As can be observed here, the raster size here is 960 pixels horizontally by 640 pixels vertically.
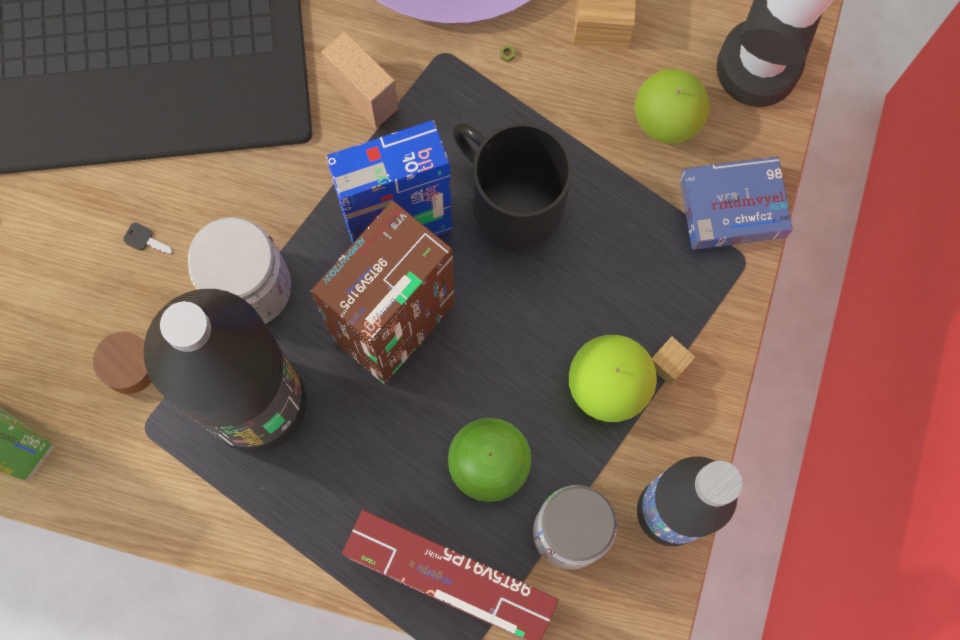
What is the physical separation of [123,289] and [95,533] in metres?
0.215

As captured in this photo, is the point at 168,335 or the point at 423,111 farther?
the point at 423,111

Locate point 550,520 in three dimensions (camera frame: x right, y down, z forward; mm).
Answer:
(55, 156, 1052)

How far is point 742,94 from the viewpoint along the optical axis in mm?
1227

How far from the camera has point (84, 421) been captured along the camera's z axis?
117.6 centimetres

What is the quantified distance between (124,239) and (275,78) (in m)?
0.200

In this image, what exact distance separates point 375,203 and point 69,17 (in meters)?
0.391

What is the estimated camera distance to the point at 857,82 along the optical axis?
2.039 m

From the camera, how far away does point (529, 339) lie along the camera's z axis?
1.195 metres

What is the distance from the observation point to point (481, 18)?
4.064ft

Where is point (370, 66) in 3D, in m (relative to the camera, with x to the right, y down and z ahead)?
(-0.095, -0.221, 1.180)

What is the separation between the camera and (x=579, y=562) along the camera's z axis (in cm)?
106.3

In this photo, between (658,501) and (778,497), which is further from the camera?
(778,497)

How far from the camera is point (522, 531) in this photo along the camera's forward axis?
115.7 cm

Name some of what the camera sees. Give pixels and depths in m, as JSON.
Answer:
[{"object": "jar", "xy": [241, 264], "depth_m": 1.104}]

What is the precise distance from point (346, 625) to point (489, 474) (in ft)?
2.706

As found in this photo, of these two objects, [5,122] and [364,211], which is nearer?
[364,211]

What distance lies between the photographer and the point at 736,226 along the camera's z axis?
1.193 metres
